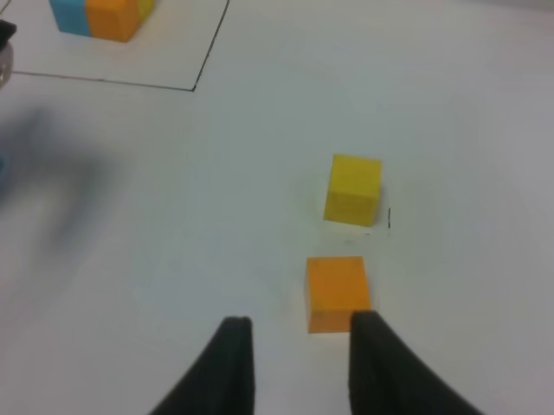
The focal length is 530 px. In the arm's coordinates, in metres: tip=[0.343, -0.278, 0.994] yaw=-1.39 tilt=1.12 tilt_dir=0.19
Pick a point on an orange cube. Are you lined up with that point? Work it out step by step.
Orange cube: pixel (338, 292)
Where the gripper would land if it went straight down: below the picture
Offset right in the picture: about 0.042 m
Offset up in the picture: about 0.136 m
Picture right, in the arm's axes = (cos(yaw), sin(yaw)) = (cos(-1.39), sin(-1.39)) = (0.180, -0.984)
Picture up, in the arm's axes = (-sin(yaw), cos(yaw)) = (0.984, 0.180)
Move = offset right * picture right + offset up * picture up = 0.042 * (0.180, -0.984) + 0.136 * (0.984, 0.180) = (0.141, -0.017) m
Goal = tip + move = (0.343, -0.278) + (0.141, -0.017) = (0.484, -0.295) m
Length of the move = sqrt(0.141^2 + (-0.017)^2) = 0.142 m
Lined up (within 0.02 m)? 0.142 >= 0.02, so no
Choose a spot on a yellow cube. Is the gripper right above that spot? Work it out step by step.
Yellow cube: pixel (353, 188)
Where the gripper would land if it went straight down: below the picture
Offset right in the picture: about 0.063 m
Offset up in the picture: about 0.227 m
Picture right, in the arm's axes = (cos(yaw), sin(yaw)) = (cos(-1.39), sin(-1.39)) = (0.180, -0.984)
Picture up, in the arm's axes = (-sin(yaw), cos(yaw)) = (0.984, 0.180)
Move = offset right * picture right + offset up * picture up = 0.063 * (0.180, -0.984) + 0.227 * (0.984, 0.180) = (0.235, -0.021) m
Goal = tip + move = (0.343, -0.278) + (0.235, -0.021) = (0.578, -0.299) m
Length of the move = sqrt(0.235^2 + (-0.021)^2) = 0.236 m
Lined up (within 0.02 m)? 0.236 >= 0.02, so no
